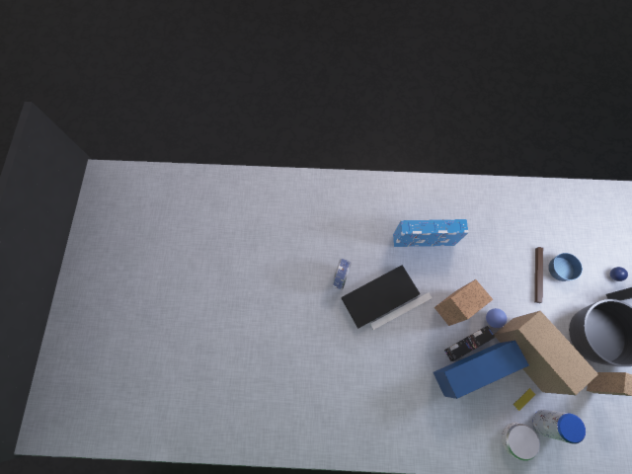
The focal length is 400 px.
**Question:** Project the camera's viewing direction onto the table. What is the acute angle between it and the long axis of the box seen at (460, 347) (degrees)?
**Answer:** 62

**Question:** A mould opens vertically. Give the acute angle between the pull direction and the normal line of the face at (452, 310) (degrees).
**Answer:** 90

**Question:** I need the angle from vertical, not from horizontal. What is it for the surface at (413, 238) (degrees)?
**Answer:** 1

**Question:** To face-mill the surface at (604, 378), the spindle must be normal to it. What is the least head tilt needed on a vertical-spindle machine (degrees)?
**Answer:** 90

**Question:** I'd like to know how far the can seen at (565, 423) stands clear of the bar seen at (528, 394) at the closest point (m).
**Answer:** 0.029

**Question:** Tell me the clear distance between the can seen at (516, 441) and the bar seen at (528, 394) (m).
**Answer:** 0.029

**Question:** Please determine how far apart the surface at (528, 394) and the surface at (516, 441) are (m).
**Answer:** 0.132

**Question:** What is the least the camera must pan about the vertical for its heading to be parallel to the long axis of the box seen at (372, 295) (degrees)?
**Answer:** 62

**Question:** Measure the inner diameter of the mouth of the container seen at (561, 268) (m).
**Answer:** 0.079

